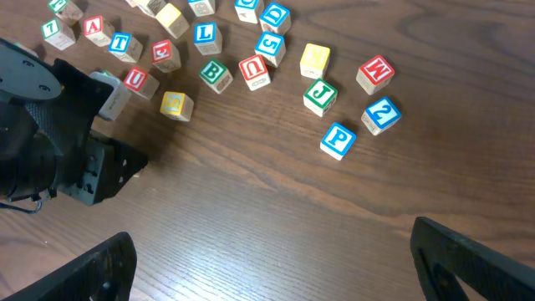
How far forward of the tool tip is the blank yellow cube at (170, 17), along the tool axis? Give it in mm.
~355 millimeters
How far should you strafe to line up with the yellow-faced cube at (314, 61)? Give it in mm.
right: 60 millimeters
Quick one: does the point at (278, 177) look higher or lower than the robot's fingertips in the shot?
higher
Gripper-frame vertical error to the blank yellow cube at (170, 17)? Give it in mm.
up: 83 millimeters
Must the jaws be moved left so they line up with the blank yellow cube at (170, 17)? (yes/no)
yes
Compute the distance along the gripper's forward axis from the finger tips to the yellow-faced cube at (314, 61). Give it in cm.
~27.7 centimeters
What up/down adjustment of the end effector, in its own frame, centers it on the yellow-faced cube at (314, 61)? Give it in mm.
up: 31 millimeters
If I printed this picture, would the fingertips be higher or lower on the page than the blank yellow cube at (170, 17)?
lower
